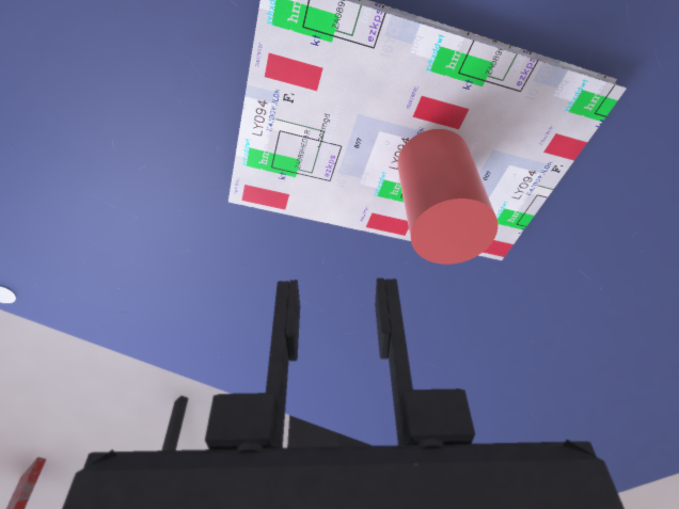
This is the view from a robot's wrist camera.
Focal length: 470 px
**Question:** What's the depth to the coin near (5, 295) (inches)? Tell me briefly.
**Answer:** Along the camera's viewing axis, the coin near (5, 295) is 16.1 in out.

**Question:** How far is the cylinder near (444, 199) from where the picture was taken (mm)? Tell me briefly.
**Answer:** The distance from the camera to the cylinder near (444, 199) is 242 mm.

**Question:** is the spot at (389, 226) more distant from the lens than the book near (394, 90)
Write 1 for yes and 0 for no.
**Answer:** 1

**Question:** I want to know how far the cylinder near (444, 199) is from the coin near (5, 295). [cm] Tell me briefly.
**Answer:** As the crow flies, the cylinder near (444, 199) to the coin near (5, 295) is 38.4 cm.

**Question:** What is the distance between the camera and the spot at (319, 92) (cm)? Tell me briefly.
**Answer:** The spot at (319, 92) lies at roughly 27.5 cm from the camera.

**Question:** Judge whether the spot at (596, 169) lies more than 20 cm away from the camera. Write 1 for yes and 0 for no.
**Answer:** 1

